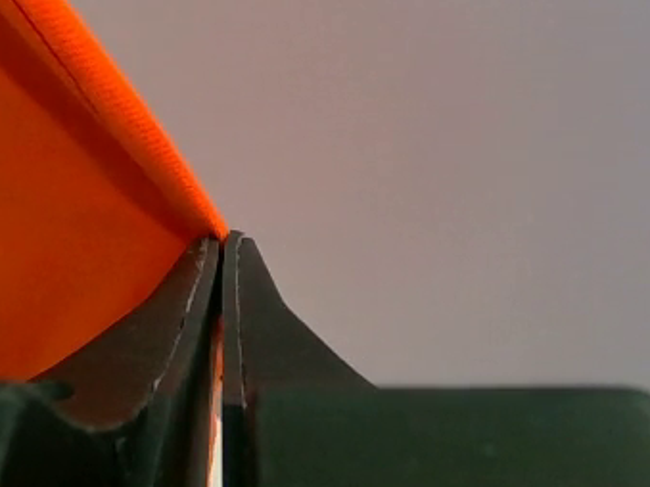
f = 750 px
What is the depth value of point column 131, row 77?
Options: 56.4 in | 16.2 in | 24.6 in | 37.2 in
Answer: 24.6 in
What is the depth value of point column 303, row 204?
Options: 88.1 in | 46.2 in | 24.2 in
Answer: 24.2 in
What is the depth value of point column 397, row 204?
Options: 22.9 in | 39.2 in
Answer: 22.9 in
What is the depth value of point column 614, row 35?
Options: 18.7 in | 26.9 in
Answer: 18.7 in
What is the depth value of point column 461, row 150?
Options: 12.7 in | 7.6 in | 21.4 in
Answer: 21.4 in
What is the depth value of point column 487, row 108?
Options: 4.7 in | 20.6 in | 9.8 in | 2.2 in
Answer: 20.6 in
